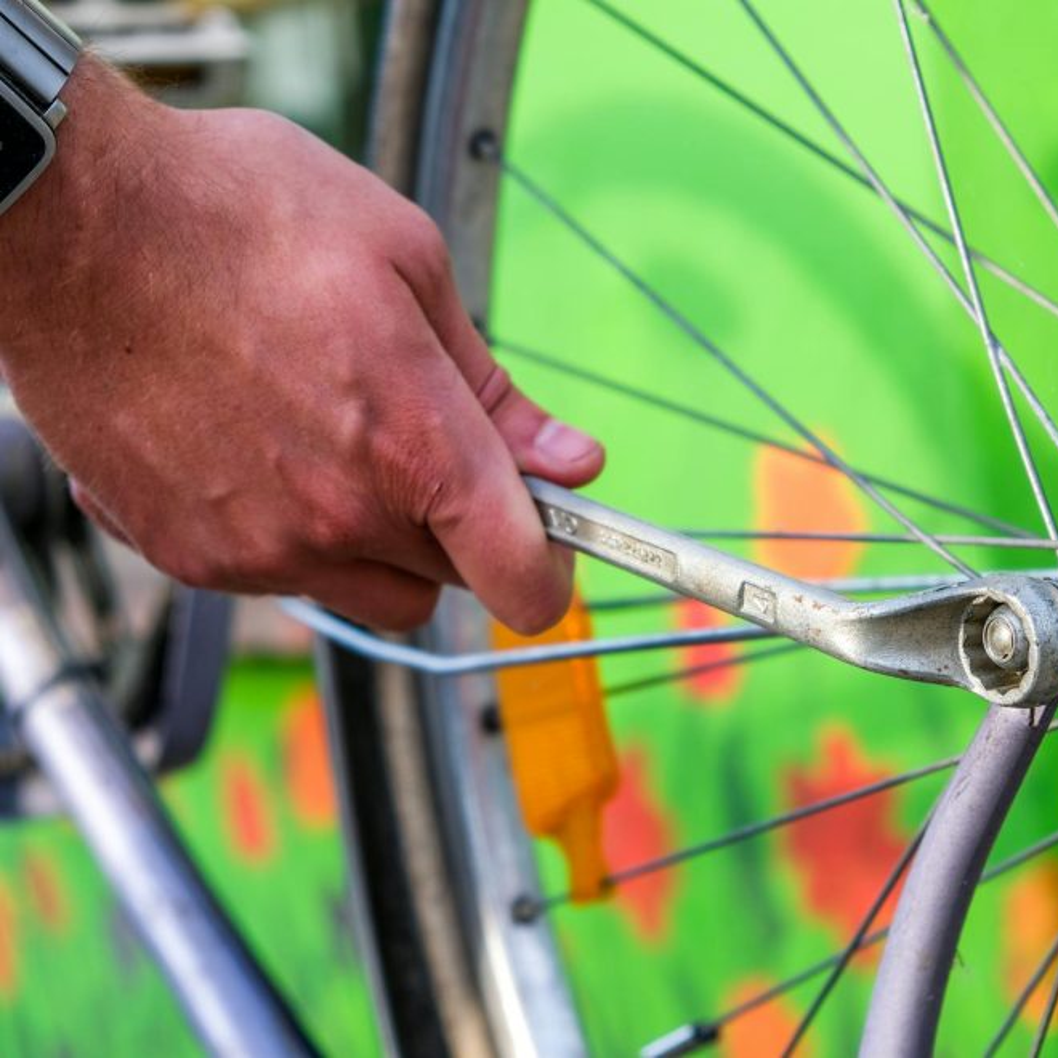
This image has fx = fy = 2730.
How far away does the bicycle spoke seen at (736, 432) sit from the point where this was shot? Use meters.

0.684 m.

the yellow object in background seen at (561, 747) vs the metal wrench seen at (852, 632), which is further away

The yellow object in background.

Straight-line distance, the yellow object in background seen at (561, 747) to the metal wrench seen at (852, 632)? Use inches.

9.3 in.

